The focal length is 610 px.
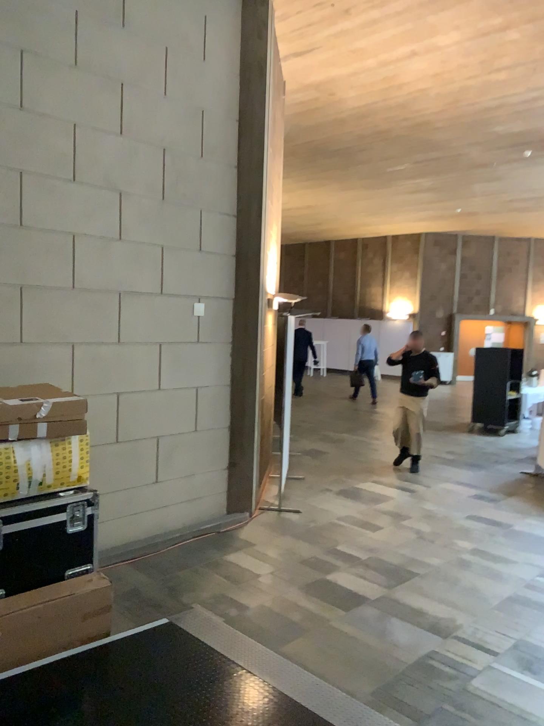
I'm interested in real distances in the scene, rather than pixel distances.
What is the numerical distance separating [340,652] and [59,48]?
4351mm

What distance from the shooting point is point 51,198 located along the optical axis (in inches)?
169

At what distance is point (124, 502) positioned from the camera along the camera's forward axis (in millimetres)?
4875

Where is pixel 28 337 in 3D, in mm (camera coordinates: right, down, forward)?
(-1715, -164, 4250)

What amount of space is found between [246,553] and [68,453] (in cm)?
186

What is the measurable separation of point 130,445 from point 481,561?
2.95 m

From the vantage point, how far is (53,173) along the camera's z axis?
4285 millimetres

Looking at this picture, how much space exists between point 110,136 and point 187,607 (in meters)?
3.39

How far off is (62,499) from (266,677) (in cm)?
151

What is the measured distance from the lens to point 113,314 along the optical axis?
15.5 ft

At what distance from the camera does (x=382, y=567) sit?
4629 mm

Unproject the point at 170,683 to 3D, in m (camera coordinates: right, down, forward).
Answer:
(-0.53, 1.64, 3.09)

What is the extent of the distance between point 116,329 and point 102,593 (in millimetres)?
2012

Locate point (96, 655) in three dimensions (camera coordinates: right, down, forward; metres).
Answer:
(-1.01, 1.67, 3.45)

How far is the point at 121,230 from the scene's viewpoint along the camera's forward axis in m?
4.70

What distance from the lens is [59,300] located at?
14.4 feet

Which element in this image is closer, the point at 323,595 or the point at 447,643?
the point at 447,643

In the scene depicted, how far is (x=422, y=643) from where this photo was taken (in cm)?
358

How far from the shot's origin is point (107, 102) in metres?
4.46
